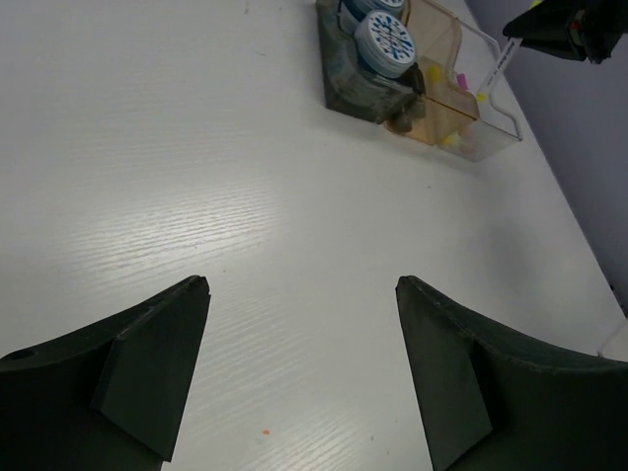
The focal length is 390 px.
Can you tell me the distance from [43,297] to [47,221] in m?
0.047

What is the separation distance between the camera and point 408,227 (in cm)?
40.1

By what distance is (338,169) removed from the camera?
0.378 metres

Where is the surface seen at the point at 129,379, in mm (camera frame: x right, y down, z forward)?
(-42, 33, 88)

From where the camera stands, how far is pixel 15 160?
0.786ft

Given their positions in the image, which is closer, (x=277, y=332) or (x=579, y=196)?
(x=277, y=332)

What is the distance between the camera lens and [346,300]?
0.331 m

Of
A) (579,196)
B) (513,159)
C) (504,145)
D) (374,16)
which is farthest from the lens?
(579,196)

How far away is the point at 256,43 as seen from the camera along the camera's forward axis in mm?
378

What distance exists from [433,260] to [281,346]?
19.8cm

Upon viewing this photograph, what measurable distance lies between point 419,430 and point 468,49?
0.562m

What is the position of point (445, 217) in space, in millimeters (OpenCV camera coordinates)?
(150, -20, 438)

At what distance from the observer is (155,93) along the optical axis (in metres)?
0.305

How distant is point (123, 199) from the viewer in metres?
0.265

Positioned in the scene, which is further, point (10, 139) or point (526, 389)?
point (10, 139)

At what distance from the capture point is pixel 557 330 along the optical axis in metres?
0.476

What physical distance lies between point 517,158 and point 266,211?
43.9cm

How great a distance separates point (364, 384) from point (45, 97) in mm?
314

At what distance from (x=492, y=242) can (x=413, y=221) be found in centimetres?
13.0

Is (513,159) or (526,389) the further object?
(513,159)

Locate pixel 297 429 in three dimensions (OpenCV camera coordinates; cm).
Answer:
(-1.2, 13.8, 27.3)

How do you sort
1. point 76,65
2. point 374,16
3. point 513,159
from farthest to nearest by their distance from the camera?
point 513,159 → point 374,16 → point 76,65

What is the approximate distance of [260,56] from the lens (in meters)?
0.375
